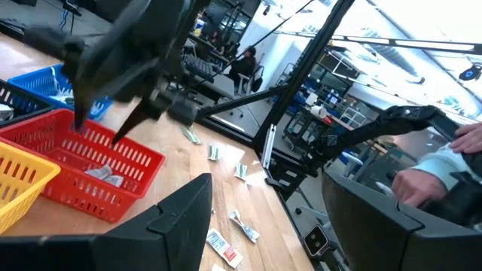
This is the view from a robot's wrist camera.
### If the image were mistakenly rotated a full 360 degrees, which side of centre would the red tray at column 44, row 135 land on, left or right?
Left.

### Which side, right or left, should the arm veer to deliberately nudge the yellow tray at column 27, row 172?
Left.

